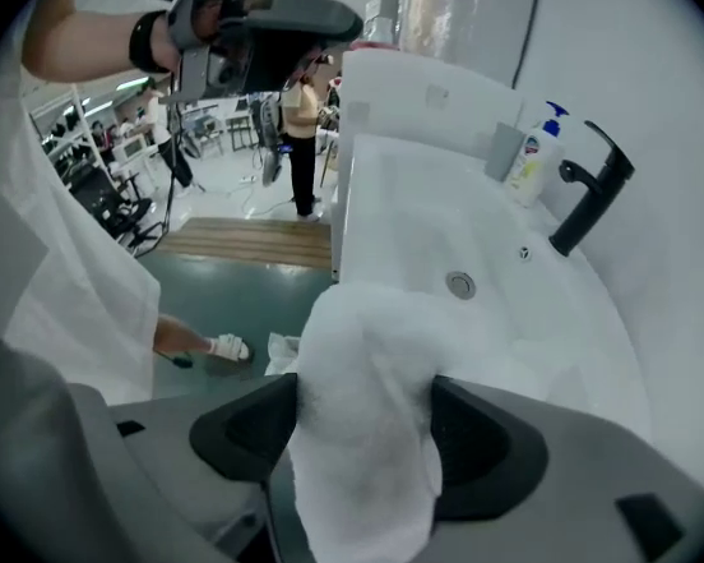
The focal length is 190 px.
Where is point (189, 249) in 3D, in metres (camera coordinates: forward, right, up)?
(1.693, -1.726, 0.334)

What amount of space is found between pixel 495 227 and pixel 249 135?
462.4 cm

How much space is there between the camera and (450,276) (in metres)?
0.33

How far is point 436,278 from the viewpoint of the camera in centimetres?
32.4

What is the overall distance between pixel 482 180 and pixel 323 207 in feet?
6.36

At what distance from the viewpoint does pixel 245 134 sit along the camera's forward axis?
306.2cm

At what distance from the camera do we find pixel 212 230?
6.108ft

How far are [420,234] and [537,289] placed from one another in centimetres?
23.7

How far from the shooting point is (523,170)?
0.834 ft

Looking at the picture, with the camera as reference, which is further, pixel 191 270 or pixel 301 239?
pixel 301 239

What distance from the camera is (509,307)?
264 millimetres

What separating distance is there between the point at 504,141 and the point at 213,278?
163.3cm

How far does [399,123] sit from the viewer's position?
0.43m

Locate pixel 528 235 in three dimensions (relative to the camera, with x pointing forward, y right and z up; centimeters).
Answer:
(24.0, 28.8, 7.6)

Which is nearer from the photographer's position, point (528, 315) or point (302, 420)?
point (302, 420)

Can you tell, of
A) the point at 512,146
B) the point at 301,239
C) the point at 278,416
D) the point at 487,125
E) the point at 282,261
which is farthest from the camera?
the point at 301,239

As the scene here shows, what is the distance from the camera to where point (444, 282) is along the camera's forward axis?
32.0cm

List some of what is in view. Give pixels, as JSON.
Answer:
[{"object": "towel", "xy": [365, 369]}]
